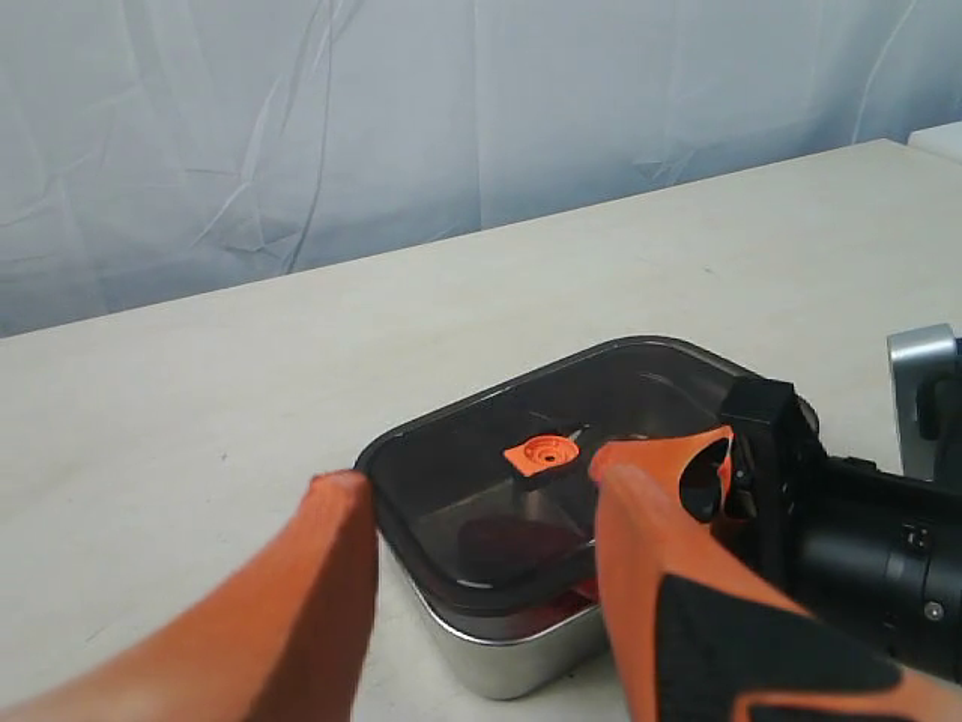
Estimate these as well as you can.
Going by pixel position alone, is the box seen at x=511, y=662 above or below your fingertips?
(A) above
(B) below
(B)
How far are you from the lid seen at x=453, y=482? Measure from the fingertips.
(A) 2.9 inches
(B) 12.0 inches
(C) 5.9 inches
(B)
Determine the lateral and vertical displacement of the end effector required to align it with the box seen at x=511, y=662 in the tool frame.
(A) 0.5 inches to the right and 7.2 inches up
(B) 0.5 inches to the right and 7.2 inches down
(B)
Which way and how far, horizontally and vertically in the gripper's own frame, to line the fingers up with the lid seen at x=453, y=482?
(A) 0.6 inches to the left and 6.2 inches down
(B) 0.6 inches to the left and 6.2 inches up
(A)
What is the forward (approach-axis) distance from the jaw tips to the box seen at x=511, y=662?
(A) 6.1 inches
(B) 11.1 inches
(A)
